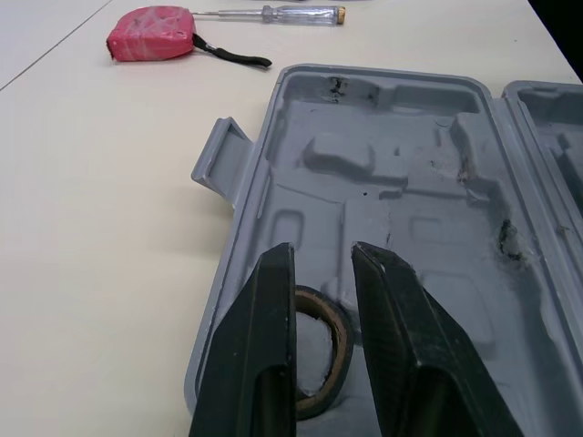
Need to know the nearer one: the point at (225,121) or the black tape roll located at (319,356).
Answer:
The black tape roll located at (319,356)
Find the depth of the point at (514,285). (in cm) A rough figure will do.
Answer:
14 centimetres
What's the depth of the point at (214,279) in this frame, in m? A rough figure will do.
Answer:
0.12 metres
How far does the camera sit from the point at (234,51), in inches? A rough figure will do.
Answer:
11 inches
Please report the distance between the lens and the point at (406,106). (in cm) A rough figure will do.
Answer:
21 centimetres
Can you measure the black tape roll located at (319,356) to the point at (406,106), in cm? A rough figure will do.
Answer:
16 centimetres
